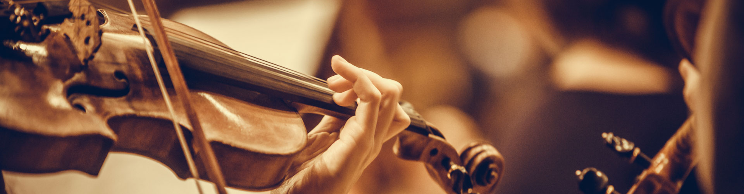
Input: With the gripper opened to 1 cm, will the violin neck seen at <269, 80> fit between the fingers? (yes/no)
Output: No.
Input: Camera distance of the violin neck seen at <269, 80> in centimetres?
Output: 32.8
